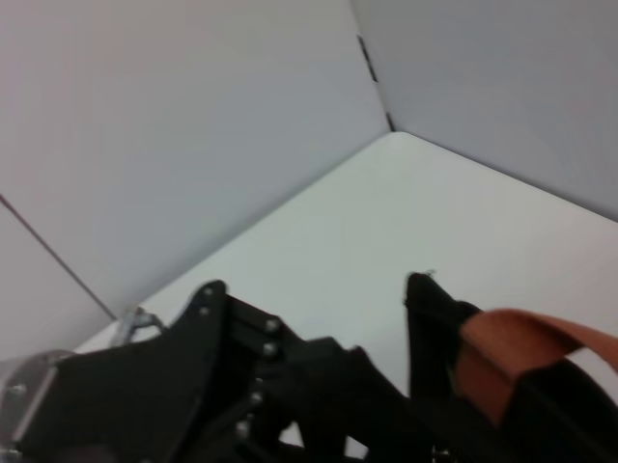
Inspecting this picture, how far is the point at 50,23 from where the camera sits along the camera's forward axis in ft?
1.737

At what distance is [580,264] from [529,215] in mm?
74

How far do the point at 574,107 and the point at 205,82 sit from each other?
36.0 cm

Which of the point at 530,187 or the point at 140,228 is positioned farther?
the point at 140,228

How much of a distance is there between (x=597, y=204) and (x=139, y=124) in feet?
1.435

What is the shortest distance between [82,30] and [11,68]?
0.072 m

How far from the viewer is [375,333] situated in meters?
0.479

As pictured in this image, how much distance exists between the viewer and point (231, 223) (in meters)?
0.695

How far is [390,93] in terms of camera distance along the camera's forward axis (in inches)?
27.68

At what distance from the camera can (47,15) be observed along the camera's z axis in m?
0.526

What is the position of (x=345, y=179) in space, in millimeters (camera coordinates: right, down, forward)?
(34, -61, 672)

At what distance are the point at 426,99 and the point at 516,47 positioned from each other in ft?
0.572

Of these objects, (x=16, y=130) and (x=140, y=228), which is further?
(x=140, y=228)

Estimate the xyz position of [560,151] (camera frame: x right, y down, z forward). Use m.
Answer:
(0.206, -0.068, 0.495)

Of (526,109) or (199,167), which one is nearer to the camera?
(526,109)

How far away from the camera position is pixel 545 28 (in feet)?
1.412

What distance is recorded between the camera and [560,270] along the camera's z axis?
45.6 centimetres

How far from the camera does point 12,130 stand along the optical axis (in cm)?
54.8

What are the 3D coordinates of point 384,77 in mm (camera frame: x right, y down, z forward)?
(82, -184, 692)

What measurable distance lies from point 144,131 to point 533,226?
1.279 feet

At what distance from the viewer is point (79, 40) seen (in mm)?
546
